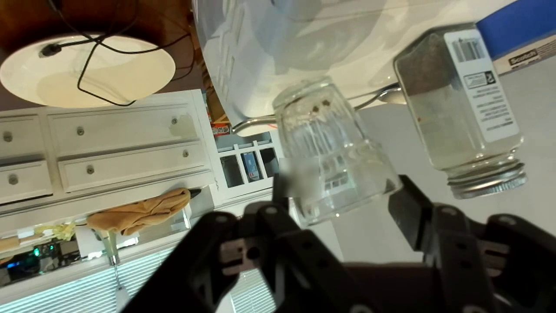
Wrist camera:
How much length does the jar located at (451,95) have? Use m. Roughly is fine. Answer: about 0.10 m
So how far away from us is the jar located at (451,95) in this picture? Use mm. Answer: about 190 mm
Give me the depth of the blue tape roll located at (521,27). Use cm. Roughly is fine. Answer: about 19 cm
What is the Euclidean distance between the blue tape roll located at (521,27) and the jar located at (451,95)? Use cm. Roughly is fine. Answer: about 6 cm
